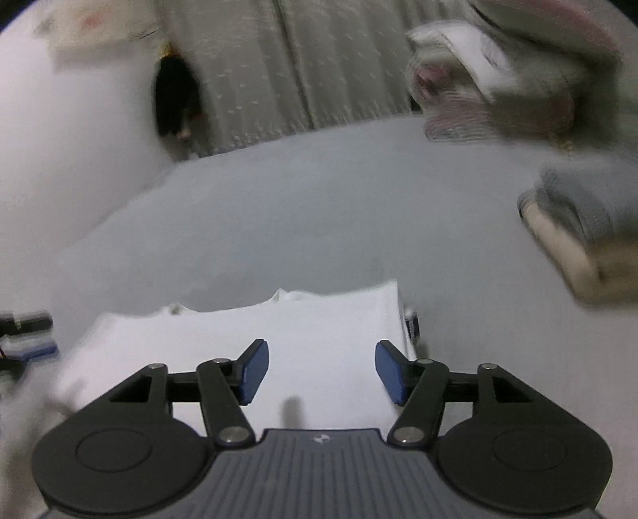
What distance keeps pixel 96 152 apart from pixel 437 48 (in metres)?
2.403

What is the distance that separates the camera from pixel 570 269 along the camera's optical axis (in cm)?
19.4

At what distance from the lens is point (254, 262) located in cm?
35.8

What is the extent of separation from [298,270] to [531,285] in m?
0.235

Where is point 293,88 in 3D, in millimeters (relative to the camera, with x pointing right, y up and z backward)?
(-233, 1625, -2154)

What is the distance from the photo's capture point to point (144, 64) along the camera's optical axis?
1994mm

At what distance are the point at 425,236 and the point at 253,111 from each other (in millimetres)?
2615

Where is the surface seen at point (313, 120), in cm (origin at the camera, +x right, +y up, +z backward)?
(-6.3, 135.8, -230.9)

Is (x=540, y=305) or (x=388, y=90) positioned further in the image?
(x=388, y=90)

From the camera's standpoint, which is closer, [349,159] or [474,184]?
[474,184]

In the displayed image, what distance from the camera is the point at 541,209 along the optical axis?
250mm

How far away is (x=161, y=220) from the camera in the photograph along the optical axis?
67.0 centimetres

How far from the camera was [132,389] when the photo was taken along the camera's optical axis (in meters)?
0.071

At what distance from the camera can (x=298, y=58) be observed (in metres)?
1.979

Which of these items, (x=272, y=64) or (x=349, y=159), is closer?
(x=349, y=159)

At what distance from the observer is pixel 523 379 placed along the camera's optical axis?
0.152m

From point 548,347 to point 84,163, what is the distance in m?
2.589

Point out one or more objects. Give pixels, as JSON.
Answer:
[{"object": "small dark label", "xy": [412, 323]}]
